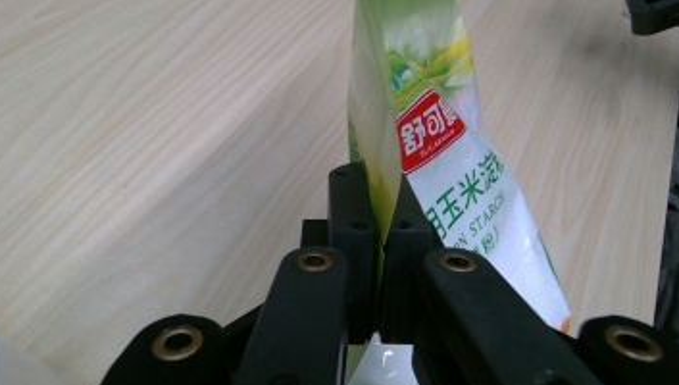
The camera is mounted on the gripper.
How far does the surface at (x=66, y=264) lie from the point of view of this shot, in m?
0.197 metres
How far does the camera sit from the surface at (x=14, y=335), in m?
0.177 metres
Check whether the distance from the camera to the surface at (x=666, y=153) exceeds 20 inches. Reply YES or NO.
NO
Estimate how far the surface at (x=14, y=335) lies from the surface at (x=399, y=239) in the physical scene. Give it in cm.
18.7 centimetres
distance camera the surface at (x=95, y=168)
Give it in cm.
22.6 centimetres
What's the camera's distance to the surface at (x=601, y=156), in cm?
31.6 centimetres
